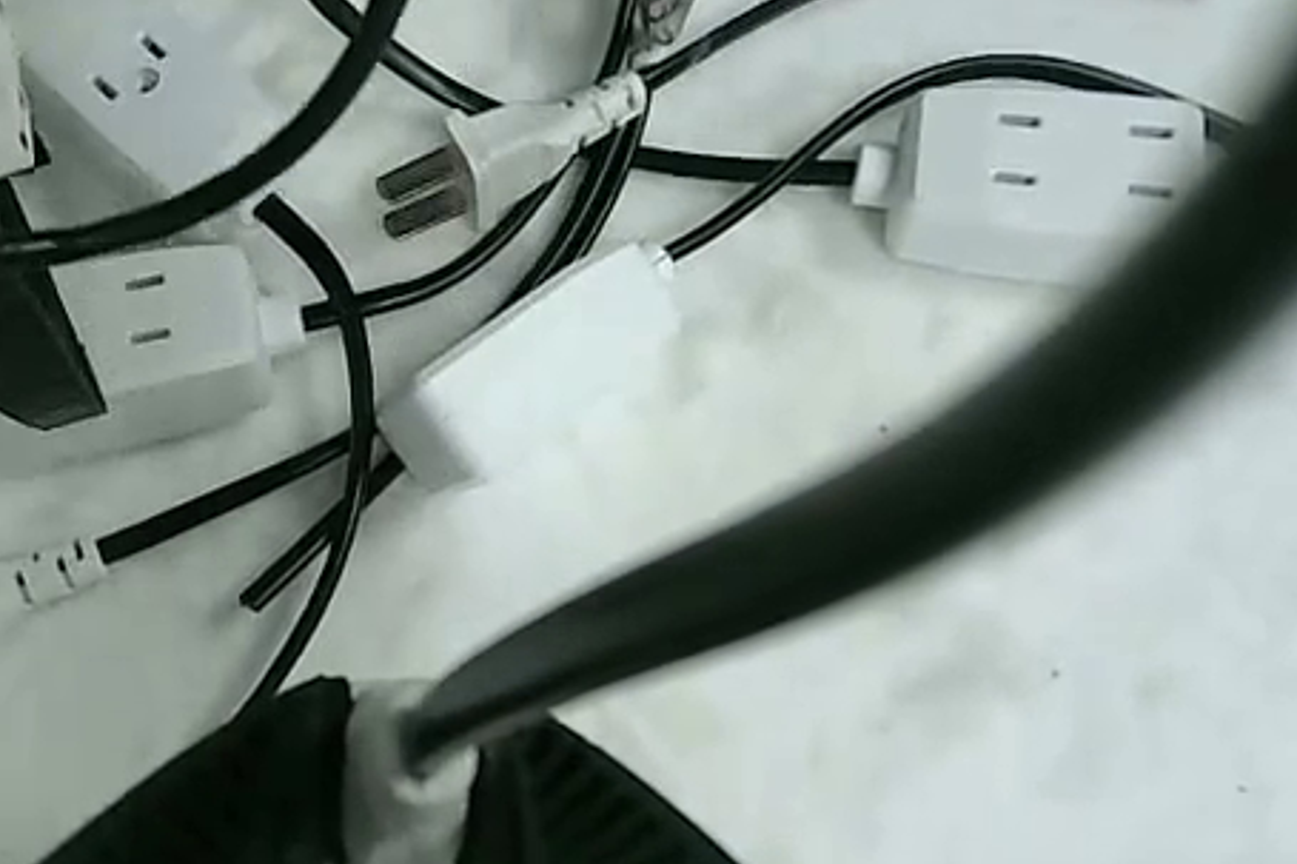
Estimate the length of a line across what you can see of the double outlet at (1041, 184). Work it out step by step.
True size ~ 3.3 cm
Endpoints: (1036, 280), (1048, 89)
Size in the image = sqrt((1048 - 1036)**2 + (280 - 89)**2) = 191 px
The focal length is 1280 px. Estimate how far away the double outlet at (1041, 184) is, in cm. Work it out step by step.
Distance from the camera = focal length * true size / size in the image = 1280 * 3.3 / 191 = 22.1 cm
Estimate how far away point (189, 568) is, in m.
0.228
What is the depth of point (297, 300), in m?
0.239
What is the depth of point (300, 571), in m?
0.227
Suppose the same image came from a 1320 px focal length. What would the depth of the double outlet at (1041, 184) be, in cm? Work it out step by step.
Distance from the camera = focal length * true size / size in the image = 1320 * 3.3 / 191 = 22.8 cm
